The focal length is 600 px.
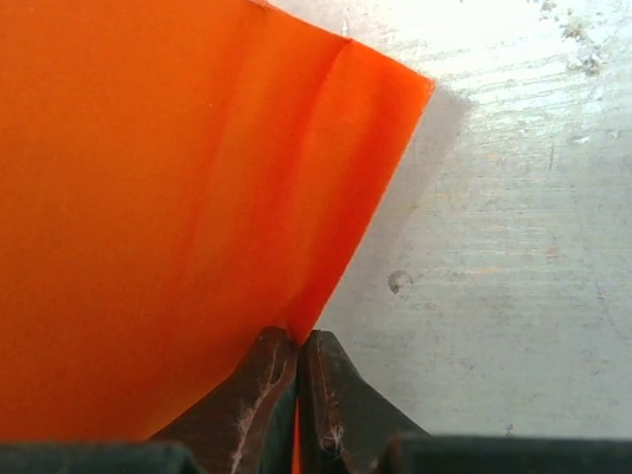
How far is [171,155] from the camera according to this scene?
6.28 inches

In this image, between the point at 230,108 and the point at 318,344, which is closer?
the point at 318,344

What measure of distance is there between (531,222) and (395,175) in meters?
0.033

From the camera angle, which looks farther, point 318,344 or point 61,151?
point 61,151

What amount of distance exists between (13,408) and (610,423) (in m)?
0.153

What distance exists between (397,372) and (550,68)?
0.079 m

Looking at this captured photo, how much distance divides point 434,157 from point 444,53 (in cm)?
2.3

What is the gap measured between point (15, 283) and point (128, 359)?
3.7 cm

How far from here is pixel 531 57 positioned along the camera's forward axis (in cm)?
13.1

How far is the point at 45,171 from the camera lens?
0.527 feet

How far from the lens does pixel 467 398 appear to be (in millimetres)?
146

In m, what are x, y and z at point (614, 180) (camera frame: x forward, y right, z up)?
(0.127, 0.063, 0.012)

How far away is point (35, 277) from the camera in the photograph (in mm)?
161

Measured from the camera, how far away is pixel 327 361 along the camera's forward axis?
0.115 m

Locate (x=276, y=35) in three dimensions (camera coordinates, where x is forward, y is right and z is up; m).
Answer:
(0.150, -0.010, 0.049)

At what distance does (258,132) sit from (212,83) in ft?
0.059

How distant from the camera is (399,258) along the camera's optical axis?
14.8cm

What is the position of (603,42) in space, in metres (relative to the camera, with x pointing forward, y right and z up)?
(0.125, 0.059, 0.040)

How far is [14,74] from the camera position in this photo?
0.161 metres

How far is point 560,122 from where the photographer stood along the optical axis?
0.130m

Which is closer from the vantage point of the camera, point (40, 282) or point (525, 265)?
point (525, 265)
